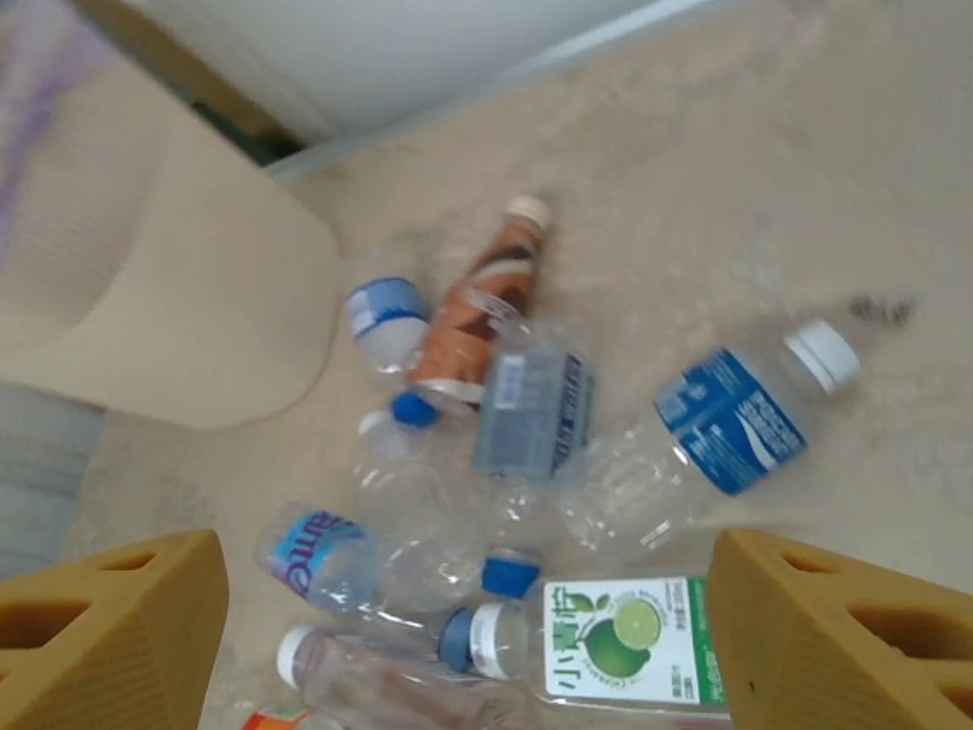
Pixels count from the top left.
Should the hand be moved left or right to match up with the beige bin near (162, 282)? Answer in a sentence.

The answer is left.

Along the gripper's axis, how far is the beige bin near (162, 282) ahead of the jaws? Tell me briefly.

35.7 centimetres or so.

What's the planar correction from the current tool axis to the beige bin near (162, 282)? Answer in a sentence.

You'd move 21.3 centimetres to the left and 11.7 centimetres down.

